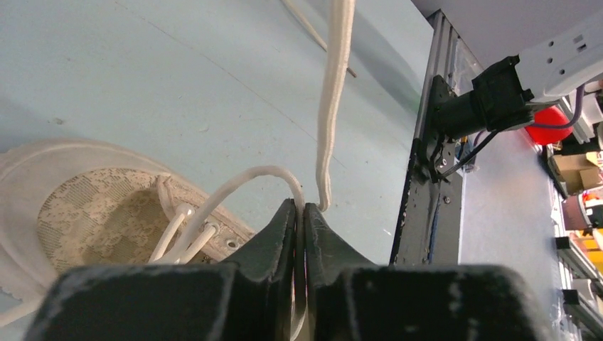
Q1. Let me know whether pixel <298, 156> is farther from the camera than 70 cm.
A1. nope

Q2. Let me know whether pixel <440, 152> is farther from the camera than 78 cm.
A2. nope

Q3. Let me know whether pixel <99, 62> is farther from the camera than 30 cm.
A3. nope

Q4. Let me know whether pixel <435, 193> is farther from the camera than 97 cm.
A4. nope

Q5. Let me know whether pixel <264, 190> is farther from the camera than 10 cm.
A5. yep

